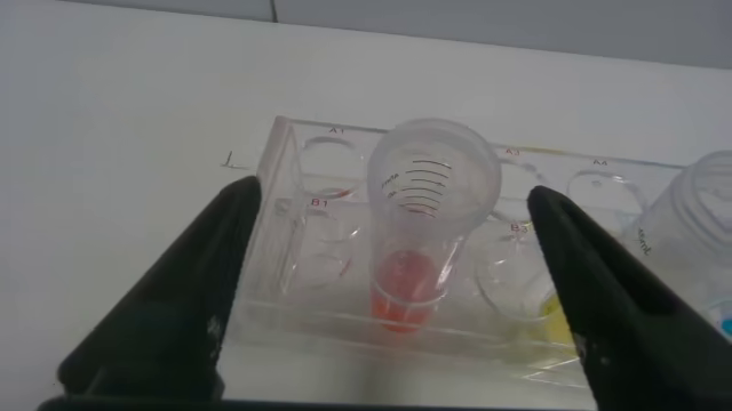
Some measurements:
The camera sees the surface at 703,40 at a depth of eleven inches.
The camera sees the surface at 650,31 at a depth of eleven inches.
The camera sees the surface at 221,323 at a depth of four inches.
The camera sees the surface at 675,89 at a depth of eleven inches.
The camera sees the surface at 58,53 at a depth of eleven inches.
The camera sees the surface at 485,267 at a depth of eight inches.
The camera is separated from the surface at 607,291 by three inches.
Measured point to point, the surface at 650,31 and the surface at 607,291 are twelve inches apart.
